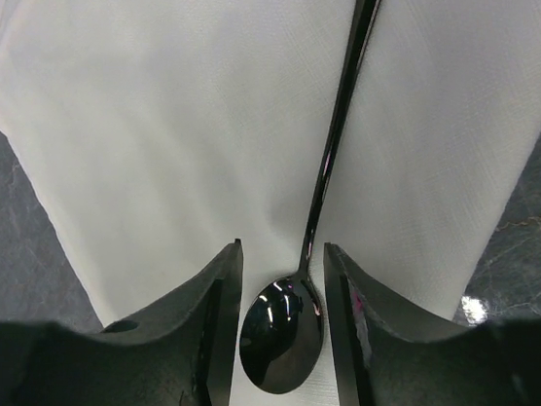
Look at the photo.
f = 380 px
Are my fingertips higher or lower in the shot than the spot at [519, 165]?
lower
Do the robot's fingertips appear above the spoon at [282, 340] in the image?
yes
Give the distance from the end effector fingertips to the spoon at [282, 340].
1.8in
